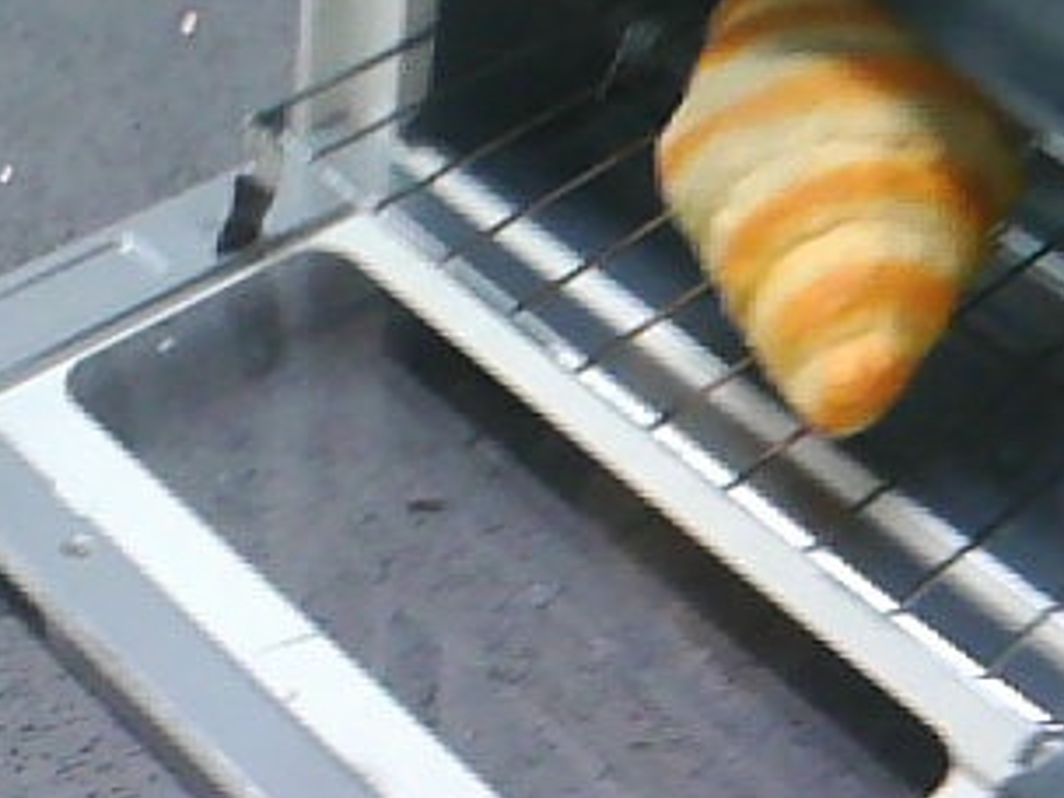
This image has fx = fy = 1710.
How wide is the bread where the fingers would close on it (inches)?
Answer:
From the image, the width of the bread is estimated at 3.2 inches.
